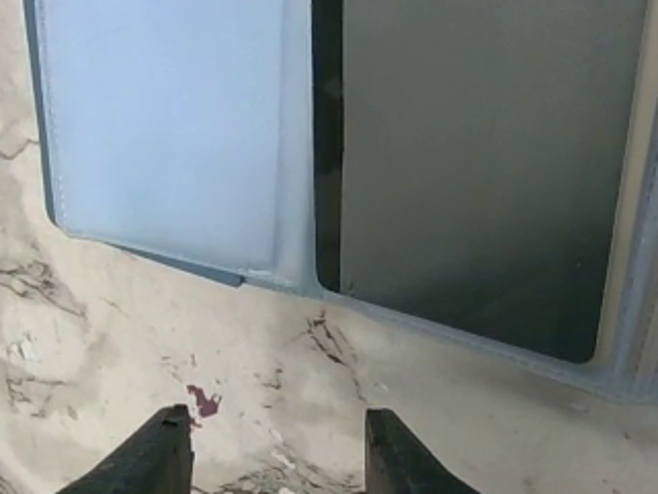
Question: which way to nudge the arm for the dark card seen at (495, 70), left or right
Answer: My answer: right.

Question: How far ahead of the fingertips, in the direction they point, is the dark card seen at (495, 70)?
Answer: The dark card seen at (495, 70): 21 mm.

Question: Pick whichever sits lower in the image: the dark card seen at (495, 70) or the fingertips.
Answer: In the image, the fingertips appear lower than the dark card seen at (495, 70).

